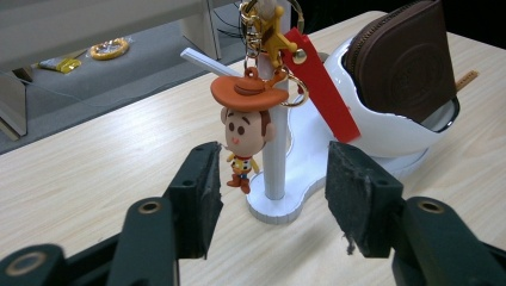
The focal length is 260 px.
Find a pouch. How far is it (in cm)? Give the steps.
Pixel: (395, 61)
Opposite edges: (349, 73), (449, 56)
Size in pixels = sqrt((449 - 349)^2 + (73 - 56)^2) = 101 px
Actual size: about 8.8 cm
Distance = focal length * actual size / size in pixels = 260 * 8.8 / 101 = 22.7 cm
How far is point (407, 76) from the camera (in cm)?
22.3
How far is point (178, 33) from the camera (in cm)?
211.2
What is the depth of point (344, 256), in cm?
22.3
